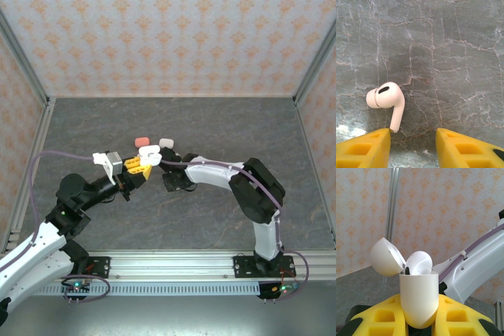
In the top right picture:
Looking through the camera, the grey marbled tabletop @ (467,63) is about 9.2 cm away.
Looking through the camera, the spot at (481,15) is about 8.9 cm away.
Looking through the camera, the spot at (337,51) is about 8.6 cm away.
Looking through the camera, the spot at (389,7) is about 8.4 cm away.
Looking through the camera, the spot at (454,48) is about 9.0 cm away.
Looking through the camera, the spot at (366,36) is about 8.6 cm away.
